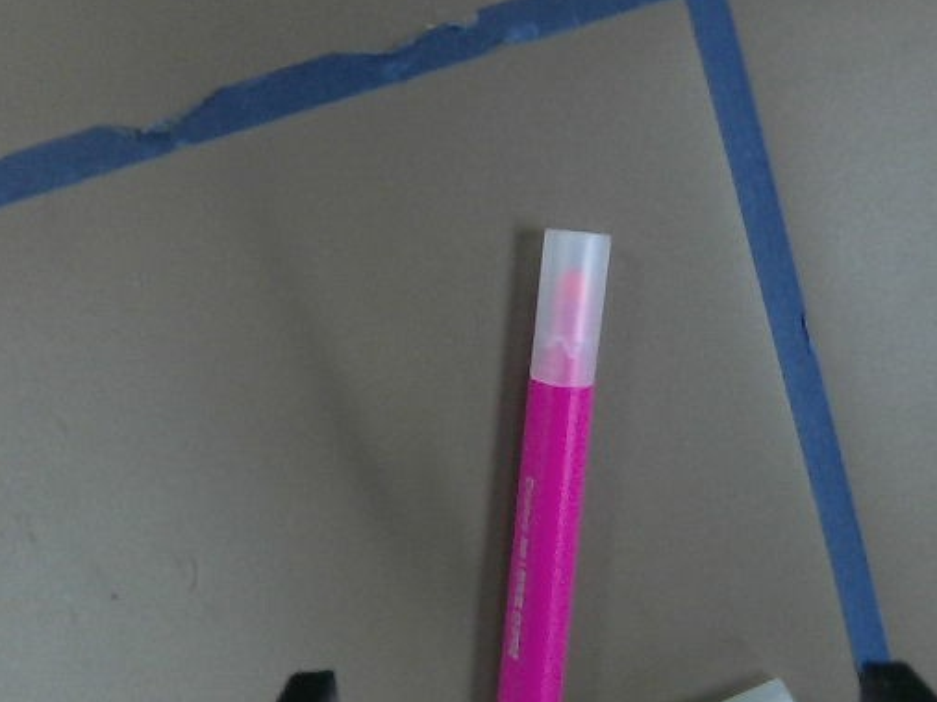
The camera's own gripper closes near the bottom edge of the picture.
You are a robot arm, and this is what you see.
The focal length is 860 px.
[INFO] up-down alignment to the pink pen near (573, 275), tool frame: Up: 3.0 inches.
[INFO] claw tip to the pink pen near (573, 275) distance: 3.4 inches.
